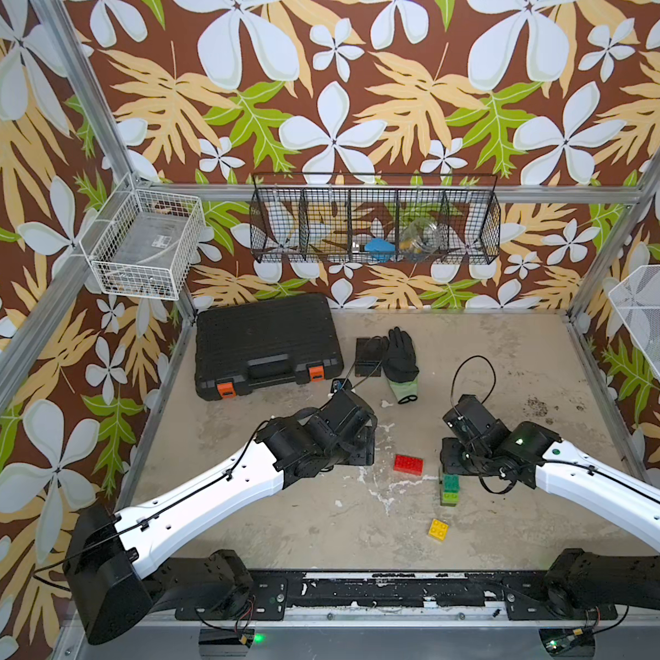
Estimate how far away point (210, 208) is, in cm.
99.9
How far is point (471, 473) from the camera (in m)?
0.724
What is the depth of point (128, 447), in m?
0.964
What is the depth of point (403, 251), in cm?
93.6
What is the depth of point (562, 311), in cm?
126.3
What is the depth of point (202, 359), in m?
1.017
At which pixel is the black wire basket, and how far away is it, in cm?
(313, 217), 98.7 cm
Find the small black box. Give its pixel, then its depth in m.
(369, 357), 1.061 m
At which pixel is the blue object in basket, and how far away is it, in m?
(383, 251), 0.954 m
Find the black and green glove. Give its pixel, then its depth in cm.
(400, 368), 107.9 cm
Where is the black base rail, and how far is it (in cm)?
(511, 600), 75.2 cm
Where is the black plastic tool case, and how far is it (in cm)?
(271, 341), 106.6 cm
